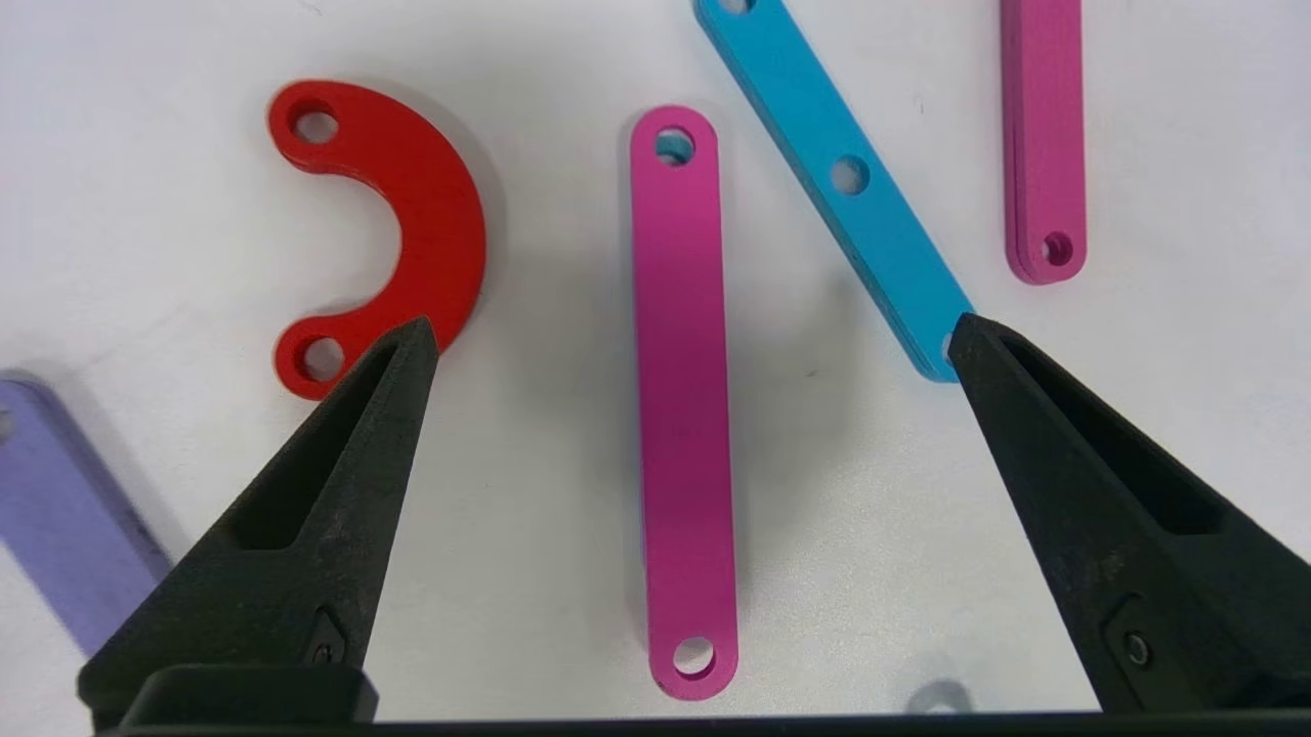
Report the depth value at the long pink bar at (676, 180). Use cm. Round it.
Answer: 15 centimetres
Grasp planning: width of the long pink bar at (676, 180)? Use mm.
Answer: 19 millimetres
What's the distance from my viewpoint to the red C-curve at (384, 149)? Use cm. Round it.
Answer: 14 centimetres
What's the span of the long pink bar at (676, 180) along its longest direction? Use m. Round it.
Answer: 0.13 metres
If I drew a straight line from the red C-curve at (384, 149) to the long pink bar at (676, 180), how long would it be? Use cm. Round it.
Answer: 6 centimetres
